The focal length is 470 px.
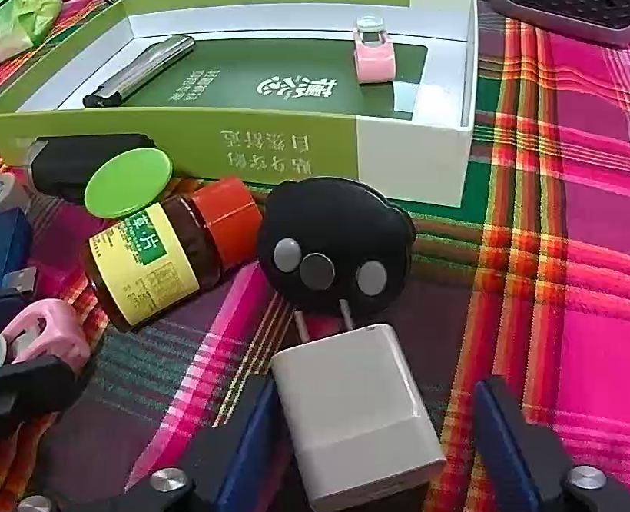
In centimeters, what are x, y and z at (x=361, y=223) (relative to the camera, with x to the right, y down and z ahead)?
(1.3, -0.9, 13.0)

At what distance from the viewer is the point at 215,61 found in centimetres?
25.7

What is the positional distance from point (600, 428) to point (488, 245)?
0.072 m

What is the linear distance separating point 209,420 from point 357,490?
51 mm

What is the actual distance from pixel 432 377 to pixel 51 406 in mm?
115

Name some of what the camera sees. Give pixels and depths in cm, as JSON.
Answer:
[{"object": "white charger block", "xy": [360, 413], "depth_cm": 10.3}]

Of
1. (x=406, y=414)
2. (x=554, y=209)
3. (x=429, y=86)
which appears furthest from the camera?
(x=429, y=86)

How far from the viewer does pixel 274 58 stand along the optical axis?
0.251 meters

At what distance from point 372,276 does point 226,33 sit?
226mm

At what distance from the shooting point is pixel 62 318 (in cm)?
13.3

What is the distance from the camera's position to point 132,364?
5.50 inches

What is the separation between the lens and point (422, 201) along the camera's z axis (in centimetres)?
16.8

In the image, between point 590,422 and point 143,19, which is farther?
point 143,19

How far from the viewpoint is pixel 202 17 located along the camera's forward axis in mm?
282

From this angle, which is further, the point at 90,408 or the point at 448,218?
the point at 448,218

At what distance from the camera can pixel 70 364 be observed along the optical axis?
0.426ft

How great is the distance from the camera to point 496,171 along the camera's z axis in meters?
0.177

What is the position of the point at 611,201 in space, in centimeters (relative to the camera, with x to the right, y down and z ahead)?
(11.7, -2.3, 16.1)
